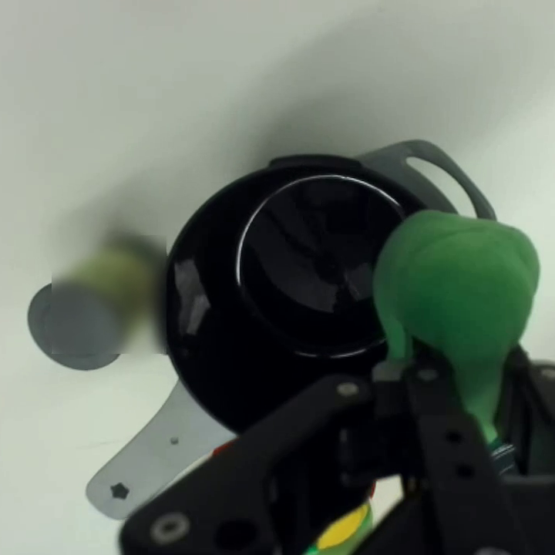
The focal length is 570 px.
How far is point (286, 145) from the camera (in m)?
0.270
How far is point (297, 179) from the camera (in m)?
0.256
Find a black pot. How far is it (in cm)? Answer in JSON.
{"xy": [307, 284], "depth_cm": 28.6}
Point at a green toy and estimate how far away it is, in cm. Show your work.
Position in the image: (459, 284)
Endpoints: (375, 308), (518, 342)
Apparent span = √((518 - 375)² + (342 - 308)²) = 147 px
Physical span ≈ 4.2 cm
Distance = focal length · physical span / apparent span = 570 · 4.2 / 147 = 16.3 cm
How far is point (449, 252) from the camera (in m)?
0.152
